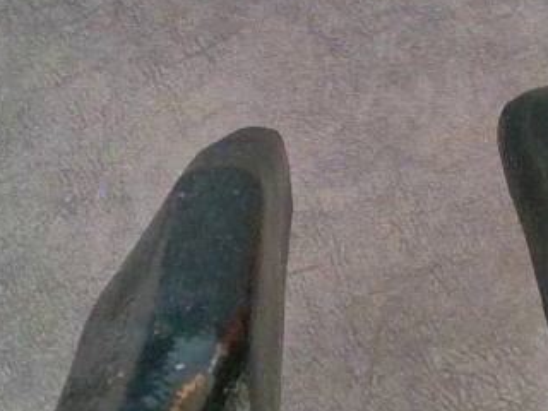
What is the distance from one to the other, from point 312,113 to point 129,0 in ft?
0.272

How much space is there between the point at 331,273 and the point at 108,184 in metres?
0.085

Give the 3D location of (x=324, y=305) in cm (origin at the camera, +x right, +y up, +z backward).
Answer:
(1.8, -3.5, -24.6)

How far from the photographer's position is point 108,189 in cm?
24.6

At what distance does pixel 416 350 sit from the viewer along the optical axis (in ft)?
0.817

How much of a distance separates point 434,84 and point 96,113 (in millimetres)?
127

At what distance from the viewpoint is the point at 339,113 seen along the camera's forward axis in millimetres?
253

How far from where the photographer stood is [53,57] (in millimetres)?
256

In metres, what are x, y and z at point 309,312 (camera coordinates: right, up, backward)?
(0.013, -0.037, -0.246)

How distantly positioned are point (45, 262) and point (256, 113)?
9.0cm

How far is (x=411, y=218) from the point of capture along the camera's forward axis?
25.0cm

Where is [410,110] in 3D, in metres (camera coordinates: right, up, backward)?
(0.052, 0.037, -0.256)

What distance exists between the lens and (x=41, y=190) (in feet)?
0.809

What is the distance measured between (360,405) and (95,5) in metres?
0.178

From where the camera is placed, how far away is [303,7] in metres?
0.261

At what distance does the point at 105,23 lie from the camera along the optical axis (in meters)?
0.258

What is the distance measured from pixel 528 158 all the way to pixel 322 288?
16.5cm

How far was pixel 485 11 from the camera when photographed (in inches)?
10.63
